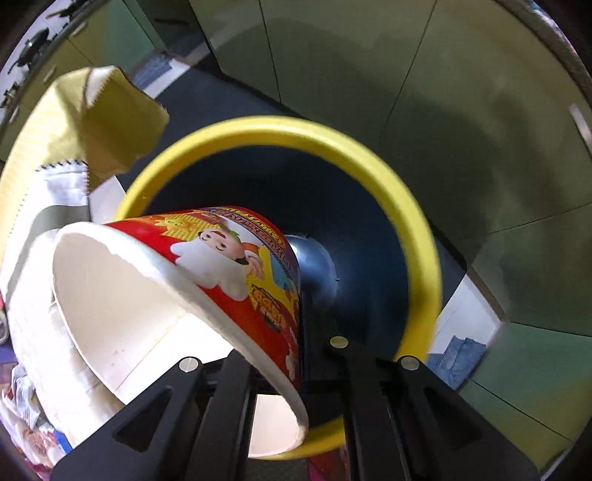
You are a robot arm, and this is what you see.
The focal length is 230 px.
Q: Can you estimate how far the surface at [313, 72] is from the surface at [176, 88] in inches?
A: 36.7 inches.
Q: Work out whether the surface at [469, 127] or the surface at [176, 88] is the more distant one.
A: The surface at [176, 88].
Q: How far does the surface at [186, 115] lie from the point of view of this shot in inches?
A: 35.4 inches.
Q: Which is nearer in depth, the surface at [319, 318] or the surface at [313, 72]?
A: The surface at [319, 318].
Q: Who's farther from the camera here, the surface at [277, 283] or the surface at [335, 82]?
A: The surface at [335, 82].
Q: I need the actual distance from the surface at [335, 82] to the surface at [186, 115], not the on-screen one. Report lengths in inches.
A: 30.8 inches.
